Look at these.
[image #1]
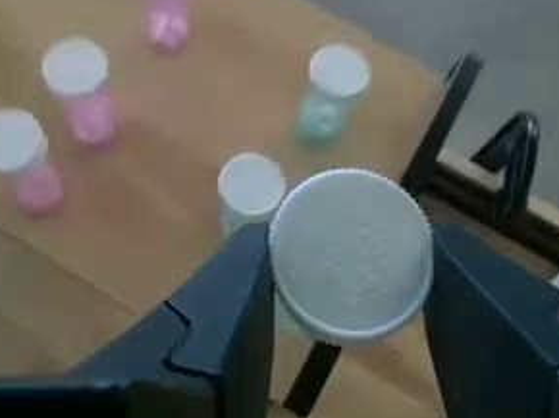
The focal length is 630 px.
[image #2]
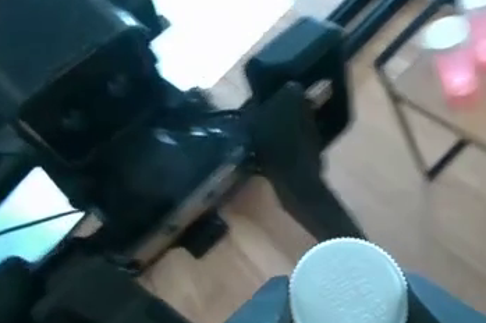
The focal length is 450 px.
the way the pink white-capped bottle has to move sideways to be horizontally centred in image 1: right.
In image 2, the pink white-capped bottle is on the right.
